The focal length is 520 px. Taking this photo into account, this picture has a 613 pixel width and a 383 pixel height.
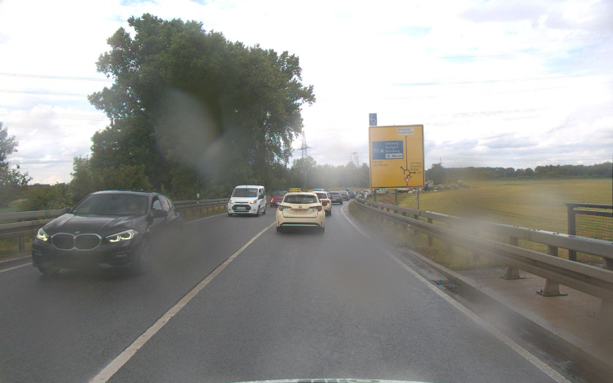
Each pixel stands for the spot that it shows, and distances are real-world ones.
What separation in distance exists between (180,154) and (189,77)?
32.5 ft

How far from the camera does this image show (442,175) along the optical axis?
3790 cm

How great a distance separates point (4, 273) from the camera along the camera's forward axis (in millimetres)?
9197

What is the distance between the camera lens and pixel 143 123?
74.8 m

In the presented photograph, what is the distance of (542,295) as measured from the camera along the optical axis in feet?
23.3

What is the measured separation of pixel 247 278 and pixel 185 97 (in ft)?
220

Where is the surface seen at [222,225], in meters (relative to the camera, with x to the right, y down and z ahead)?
(-3.73, 1.48, 21.49)

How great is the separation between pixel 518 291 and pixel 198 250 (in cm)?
805

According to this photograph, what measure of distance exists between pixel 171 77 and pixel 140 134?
40.0ft

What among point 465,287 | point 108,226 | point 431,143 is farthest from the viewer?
point 431,143

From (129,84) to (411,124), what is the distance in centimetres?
5240

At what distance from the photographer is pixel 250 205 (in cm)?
2997

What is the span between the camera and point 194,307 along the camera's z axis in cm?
674

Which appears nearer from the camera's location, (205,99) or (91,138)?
(205,99)

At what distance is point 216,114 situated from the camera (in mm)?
67038

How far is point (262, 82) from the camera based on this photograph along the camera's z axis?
224ft

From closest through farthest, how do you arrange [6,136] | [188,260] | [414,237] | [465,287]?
[465,287] → [188,260] → [414,237] → [6,136]

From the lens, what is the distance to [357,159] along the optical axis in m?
38.8

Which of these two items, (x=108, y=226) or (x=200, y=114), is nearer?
(x=108, y=226)

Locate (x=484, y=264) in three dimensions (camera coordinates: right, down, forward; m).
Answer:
(3.24, 1.36, 9.69)

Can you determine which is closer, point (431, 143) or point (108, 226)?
point (108, 226)

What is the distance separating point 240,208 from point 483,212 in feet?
176

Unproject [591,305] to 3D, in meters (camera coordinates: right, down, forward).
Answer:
(3.41, 1.36, 6.28)
